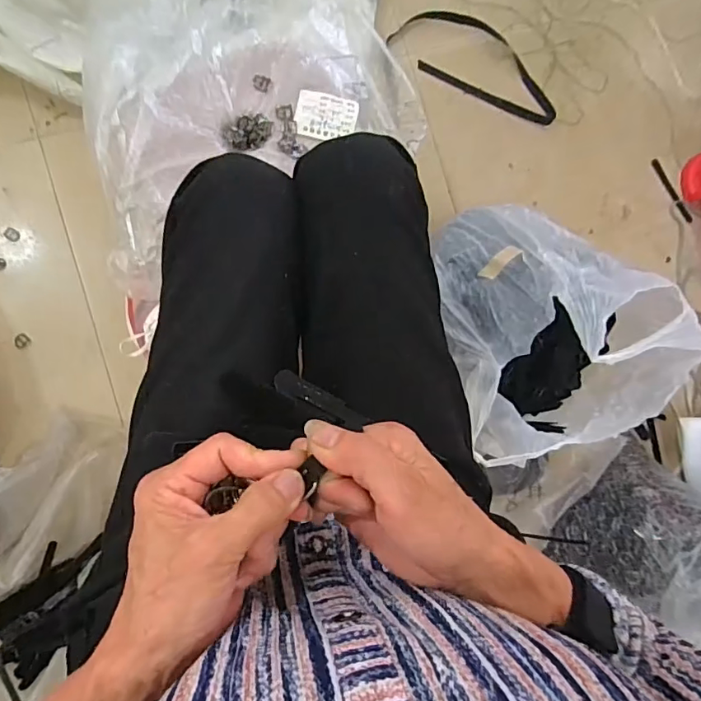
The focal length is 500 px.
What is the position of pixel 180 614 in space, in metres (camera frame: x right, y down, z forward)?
(-0.073, 0.114, 0.203)

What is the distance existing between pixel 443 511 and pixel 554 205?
2.573ft

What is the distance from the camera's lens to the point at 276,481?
0.230 meters

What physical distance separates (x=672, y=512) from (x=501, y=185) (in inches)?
22.13

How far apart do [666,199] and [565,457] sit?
506mm

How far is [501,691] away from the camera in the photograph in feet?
0.565

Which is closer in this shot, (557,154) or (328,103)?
(328,103)

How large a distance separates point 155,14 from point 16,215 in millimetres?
355

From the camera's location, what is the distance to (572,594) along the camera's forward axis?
25.9 cm

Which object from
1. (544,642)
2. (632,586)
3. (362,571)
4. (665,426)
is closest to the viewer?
(544,642)

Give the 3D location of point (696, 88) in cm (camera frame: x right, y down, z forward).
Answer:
(60.9, -46.1, 95.7)

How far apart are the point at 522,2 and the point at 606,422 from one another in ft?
2.483

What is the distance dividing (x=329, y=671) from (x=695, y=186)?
103.1 centimetres

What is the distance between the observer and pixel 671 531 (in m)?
0.699

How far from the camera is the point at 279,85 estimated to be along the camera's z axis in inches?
24.47

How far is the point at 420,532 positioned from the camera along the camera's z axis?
8.81 inches

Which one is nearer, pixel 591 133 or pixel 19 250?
pixel 19 250

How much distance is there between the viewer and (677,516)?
71.6cm

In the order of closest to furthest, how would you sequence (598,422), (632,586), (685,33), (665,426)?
(598,422) → (632,586) → (665,426) → (685,33)

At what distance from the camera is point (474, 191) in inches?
33.97

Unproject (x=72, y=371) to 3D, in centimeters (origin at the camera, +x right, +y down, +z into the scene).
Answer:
(-41.9, 3.4, 71.8)

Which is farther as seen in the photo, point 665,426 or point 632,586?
point 665,426

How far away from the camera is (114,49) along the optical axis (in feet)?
1.941
